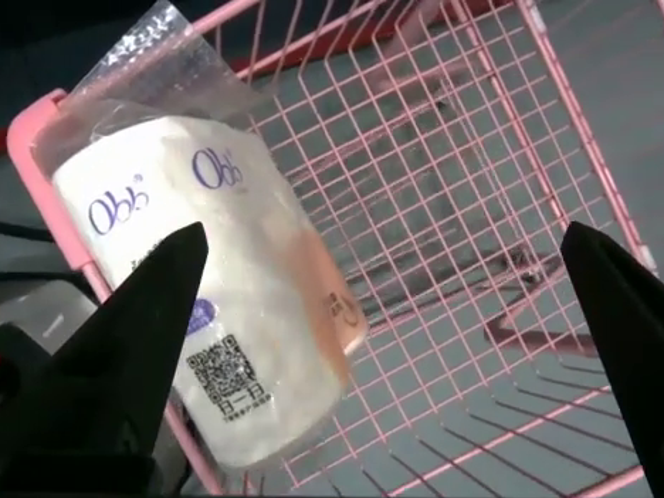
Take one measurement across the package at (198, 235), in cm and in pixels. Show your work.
True size ≈ 19.0 cm
Edges: (104, 75), (314, 430)
Size in the image = sqrt((314 - 104)^2 + (430 - 75)^2) = 412 px
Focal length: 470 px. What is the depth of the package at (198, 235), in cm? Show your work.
Distance from the camera = focal length * true size / size in the image = 470 * 19.0 / 412 = 21.7 cm
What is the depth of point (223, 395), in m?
0.21
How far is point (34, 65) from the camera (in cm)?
78.9
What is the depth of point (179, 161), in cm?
20.8
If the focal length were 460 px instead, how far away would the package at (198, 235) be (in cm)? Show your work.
Distance from the camera = focal length * true size / size in the image = 460 * 19.0 / 412 = 21.2 cm
